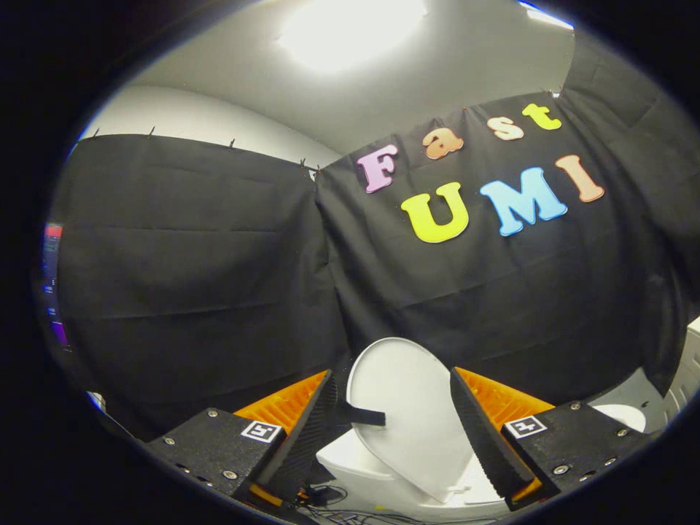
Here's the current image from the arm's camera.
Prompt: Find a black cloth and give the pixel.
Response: (208, 276)

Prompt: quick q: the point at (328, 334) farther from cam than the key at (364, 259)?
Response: Can't see any key.

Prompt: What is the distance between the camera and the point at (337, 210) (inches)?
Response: Approx. 48.8 in.

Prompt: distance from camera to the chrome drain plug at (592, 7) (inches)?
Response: Not in the image.

